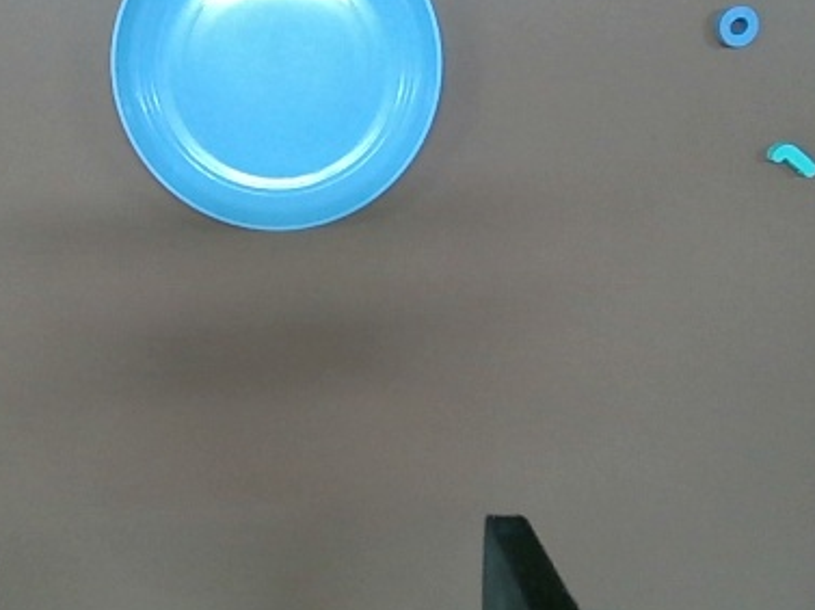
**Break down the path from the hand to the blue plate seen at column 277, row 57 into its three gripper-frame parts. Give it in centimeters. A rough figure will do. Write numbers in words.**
Right zero centimetres / up thirteen centimetres / forward thirty-seven centimetres.

